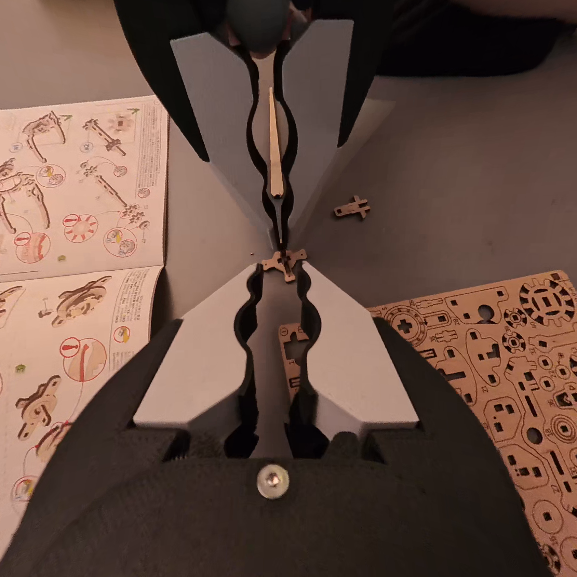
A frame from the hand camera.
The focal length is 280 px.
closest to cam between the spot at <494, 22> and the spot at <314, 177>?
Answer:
I'd say the spot at <314, 177>.
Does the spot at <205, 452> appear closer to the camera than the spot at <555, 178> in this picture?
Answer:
yes
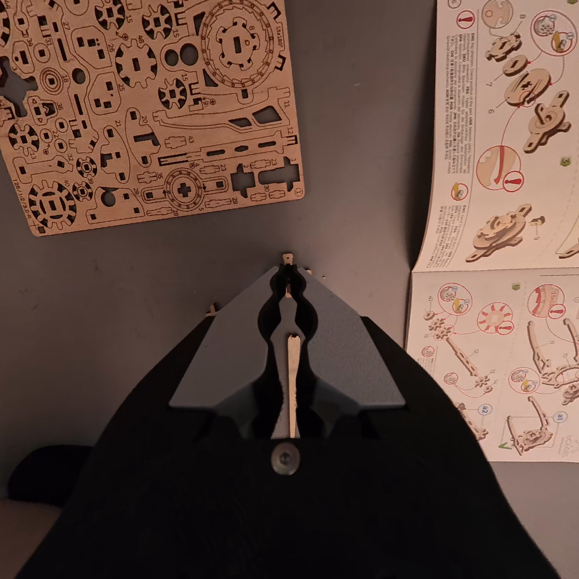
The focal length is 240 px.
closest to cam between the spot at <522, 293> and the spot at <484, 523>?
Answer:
I'd say the spot at <484, 523>.
